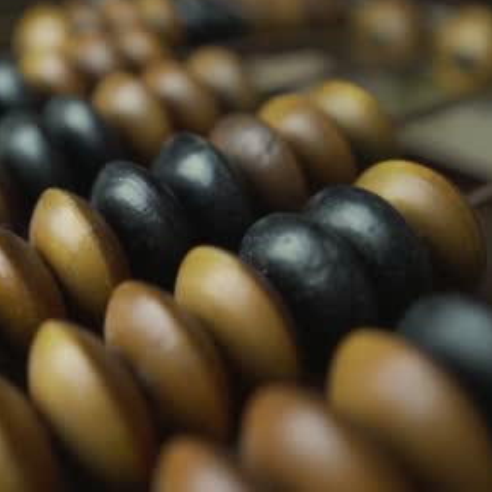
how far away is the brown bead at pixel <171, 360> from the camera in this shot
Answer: Around 5.7 inches.
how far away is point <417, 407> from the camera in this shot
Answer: Around 5.1 inches.
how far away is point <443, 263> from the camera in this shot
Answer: Around 6.7 inches.
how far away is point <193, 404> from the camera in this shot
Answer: Around 5.7 inches.
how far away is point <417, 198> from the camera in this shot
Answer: Around 6.7 inches.
